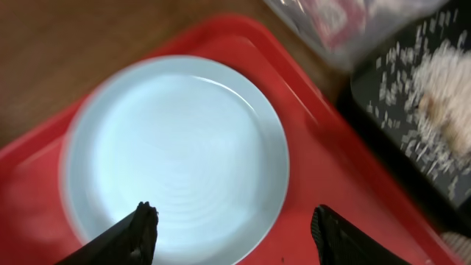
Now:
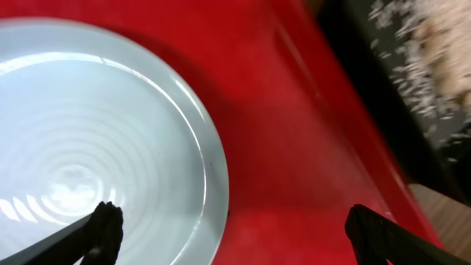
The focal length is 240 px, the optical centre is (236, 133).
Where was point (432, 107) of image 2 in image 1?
[450, 161]
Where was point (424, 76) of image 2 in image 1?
[435, 135]
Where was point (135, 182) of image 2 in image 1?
[212, 235]
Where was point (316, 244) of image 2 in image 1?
out of view
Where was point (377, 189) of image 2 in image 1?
[413, 237]
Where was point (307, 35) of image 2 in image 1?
[330, 117]
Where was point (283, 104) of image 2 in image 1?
[318, 169]
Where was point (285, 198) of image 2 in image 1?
hidden
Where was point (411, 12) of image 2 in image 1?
[412, 89]
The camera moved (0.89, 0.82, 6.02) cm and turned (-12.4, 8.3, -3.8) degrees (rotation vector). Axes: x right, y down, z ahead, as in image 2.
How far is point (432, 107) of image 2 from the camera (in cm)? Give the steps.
In image 1: (450, 161)
Lens distortion: small
Without the rotation = (450, 161) rotated by (12.4, -8.3, 3.8) degrees = (393, 120)
Disparity in x = 393 - 432 = -39 px
Pixels from centre = 393 - 236 = 157 px
Depth = (focal length * move right - pixels from centre * move ahead) / disparity = (240 * 0.89 - 157 * 6.02) / (-39) = (213.6 - 945.14) / (-39) = -731.54 / (-39) = 18.8 cm
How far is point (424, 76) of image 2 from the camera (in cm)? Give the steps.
In image 1: (435, 135)
Lens distortion: small
Without the rotation = (435, 135) rotated by (12.4, -8.3, 3.8) degrees = (386, 96)
Disparity in x = 386 - 424 = -38 px
Pixels from centre = 386 - 236 = 150 px
Depth = (focal length * move right - pixels from centre * move ahead) / disparity = (240 * 0.89 - 150 * 6.02) / (-38) = (213.6 - 903) / (-38) = -689.4 / (-38) = 18.1 cm
